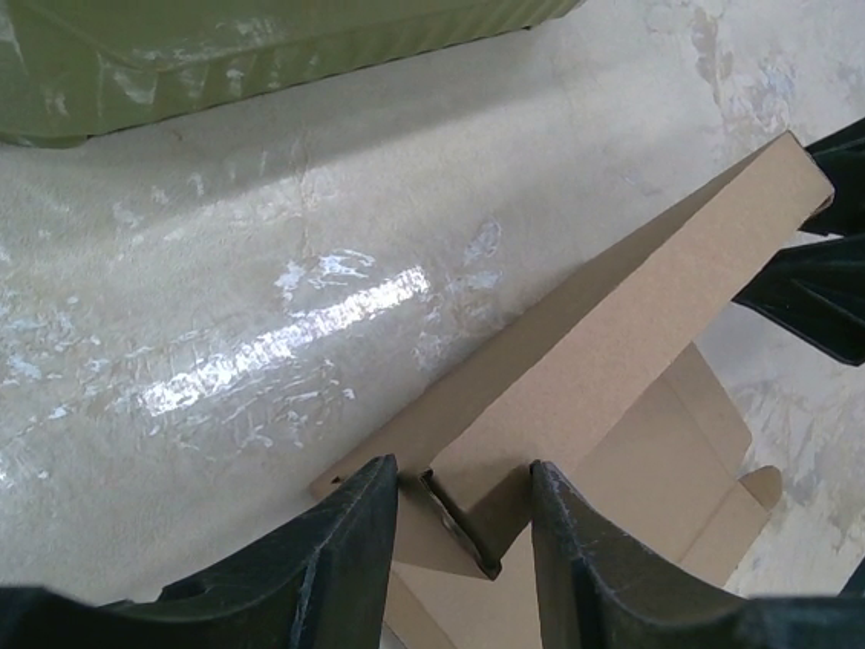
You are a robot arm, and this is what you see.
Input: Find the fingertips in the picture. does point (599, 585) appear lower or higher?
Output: Lower.
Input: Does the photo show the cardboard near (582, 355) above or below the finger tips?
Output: Above.
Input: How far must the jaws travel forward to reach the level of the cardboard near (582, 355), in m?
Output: Around 0.031 metres.
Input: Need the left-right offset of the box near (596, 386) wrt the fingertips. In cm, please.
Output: 3.6 centimetres right.
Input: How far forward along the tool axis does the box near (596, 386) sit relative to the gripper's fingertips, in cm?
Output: Around 2.4 centimetres.
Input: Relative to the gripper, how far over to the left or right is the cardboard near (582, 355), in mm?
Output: 32 millimetres right.
